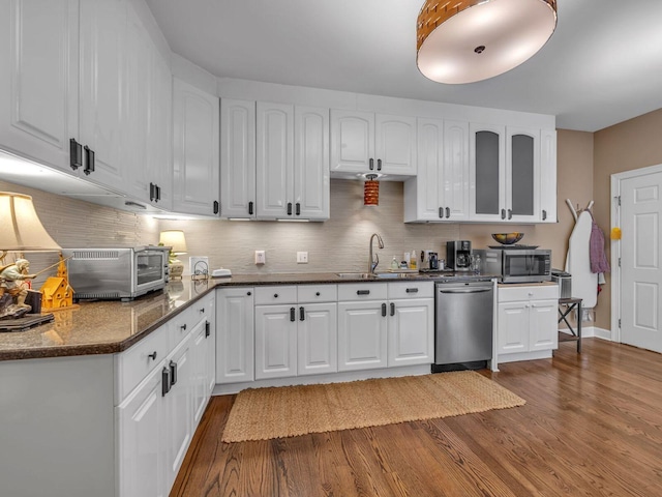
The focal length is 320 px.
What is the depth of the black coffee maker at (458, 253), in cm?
354.5
